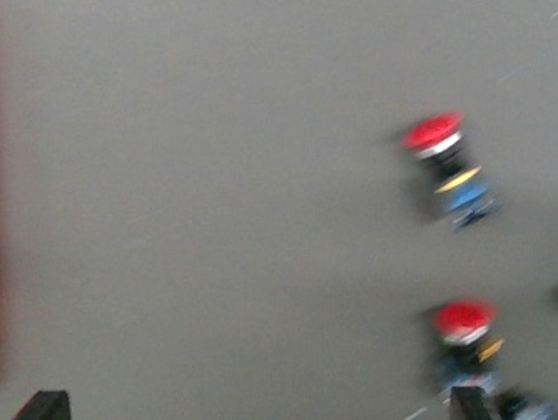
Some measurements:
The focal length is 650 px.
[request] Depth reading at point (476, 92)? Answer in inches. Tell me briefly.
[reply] From the lens, point (476, 92) is about 18.5in away.
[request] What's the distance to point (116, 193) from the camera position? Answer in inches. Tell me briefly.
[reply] The photo places point (116, 193) at a depth of 19.6in.
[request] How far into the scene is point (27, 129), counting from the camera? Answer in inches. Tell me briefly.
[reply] The depth of point (27, 129) is 19.1in.
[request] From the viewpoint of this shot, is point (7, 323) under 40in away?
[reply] Yep
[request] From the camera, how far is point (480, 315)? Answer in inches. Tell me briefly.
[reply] In camera coordinates, point (480, 315) has a depth of 19.8in.
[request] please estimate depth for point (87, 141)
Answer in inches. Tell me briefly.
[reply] In camera coordinates, point (87, 141) has a depth of 19.2in.
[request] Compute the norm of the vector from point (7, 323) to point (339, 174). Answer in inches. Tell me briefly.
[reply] The 3D distance between point (7, 323) and point (339, 174) comes to 11.5in.
